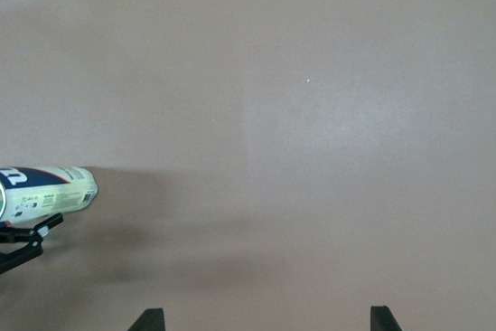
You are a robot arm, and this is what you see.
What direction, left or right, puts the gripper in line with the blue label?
Left
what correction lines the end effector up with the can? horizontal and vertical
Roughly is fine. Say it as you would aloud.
Thirty-two centimetres left; two centimetres up
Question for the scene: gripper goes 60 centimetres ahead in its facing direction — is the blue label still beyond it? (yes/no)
No
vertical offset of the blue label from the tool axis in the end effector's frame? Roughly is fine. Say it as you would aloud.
Four centimetres up
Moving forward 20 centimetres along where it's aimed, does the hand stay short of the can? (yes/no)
Yes
